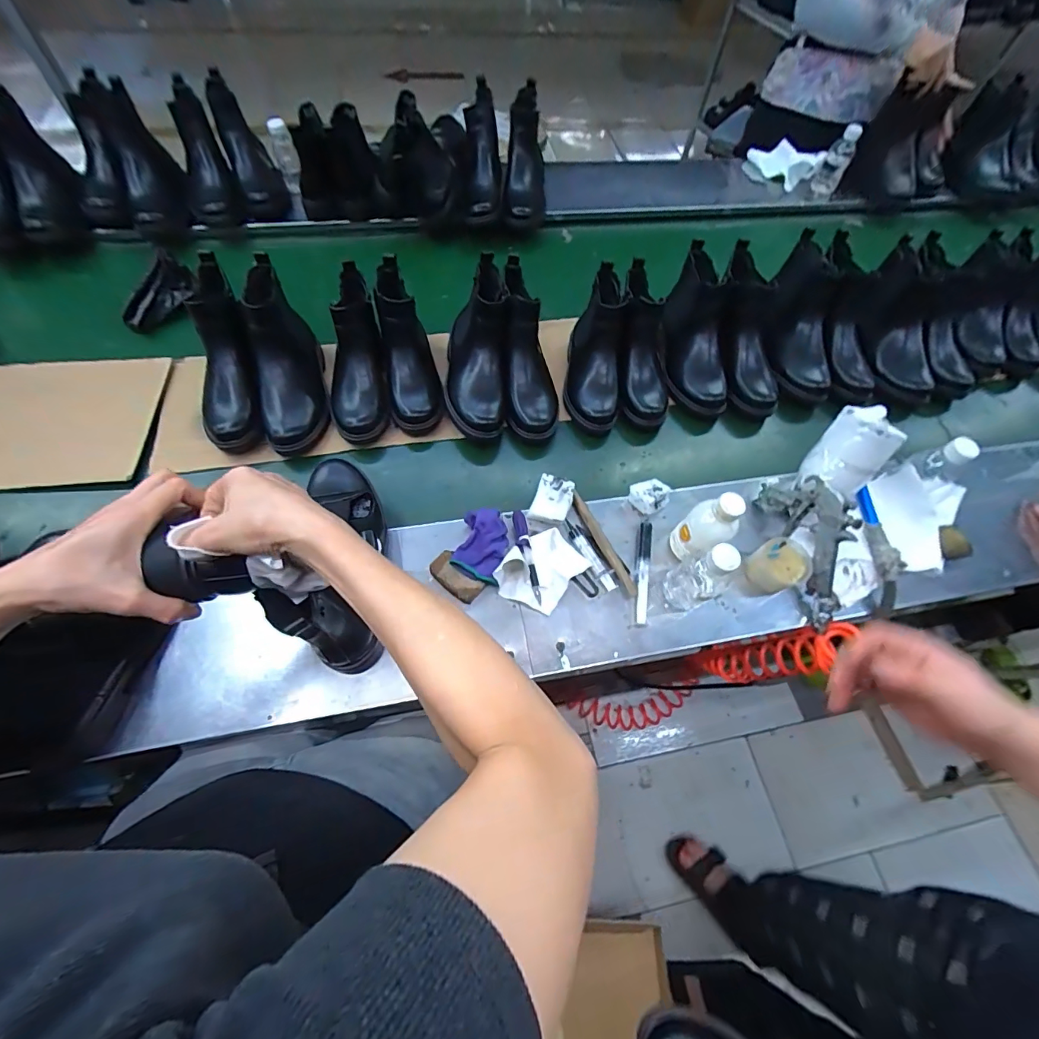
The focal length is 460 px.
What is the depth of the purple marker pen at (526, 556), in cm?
61.7
